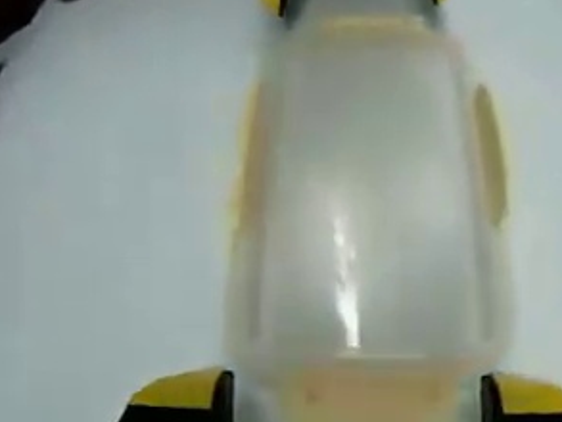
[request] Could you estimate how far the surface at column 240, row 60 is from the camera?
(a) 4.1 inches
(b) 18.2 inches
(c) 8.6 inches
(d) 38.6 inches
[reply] c
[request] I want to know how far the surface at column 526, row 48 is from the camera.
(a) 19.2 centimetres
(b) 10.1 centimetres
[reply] a
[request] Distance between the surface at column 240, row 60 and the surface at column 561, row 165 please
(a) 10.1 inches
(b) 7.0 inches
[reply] b
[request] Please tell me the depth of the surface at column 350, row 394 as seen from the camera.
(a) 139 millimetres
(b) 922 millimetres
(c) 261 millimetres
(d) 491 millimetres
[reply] a
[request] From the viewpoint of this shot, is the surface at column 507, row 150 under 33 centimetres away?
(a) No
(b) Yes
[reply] b
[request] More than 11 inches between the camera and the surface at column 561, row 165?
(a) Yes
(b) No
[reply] b
